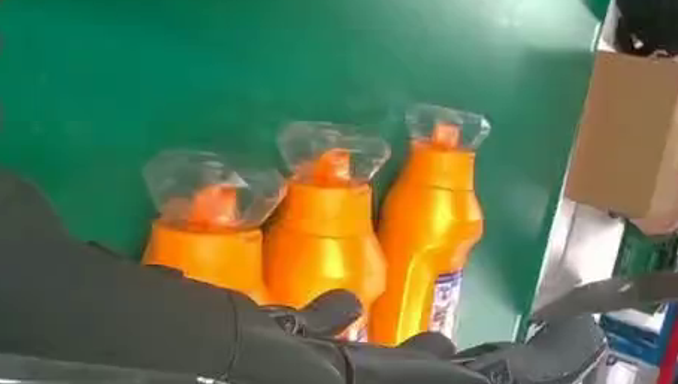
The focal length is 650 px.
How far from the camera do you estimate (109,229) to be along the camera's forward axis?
0.299m

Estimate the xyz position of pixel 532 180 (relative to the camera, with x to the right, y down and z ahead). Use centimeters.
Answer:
(23.1, -1.4, 74.7)

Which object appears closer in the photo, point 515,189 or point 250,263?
point 250,263

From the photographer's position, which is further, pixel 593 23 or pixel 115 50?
pixel 593 23

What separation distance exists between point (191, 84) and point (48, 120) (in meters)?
0.069

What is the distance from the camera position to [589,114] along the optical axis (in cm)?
84.4

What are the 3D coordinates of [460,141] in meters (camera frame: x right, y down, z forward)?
(0.087, -0.036, 0.450)

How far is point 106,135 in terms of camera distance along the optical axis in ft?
0.935

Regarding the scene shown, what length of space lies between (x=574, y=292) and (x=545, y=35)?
546 mm

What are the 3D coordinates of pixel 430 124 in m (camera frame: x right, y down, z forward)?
(0.067, -0.048, 0.458)

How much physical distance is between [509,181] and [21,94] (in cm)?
53.2

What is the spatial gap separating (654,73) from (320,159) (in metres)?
0.621

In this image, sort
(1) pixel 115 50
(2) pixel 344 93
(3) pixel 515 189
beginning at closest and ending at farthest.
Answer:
(1) pixel 115 50 → (2) pixel 344 93 → (3) pixel 515 189

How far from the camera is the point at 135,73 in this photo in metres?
0.288

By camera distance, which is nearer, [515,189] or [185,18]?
[185,18]

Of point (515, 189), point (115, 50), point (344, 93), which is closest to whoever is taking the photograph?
point (115, 50)

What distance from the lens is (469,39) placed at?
535mm

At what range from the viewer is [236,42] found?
329 mm

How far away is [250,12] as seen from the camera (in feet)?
1.088

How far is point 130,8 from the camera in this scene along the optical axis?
0.279 meters

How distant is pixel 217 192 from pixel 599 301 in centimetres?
80.5

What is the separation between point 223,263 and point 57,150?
0.079 metres

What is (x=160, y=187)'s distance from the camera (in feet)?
0.969
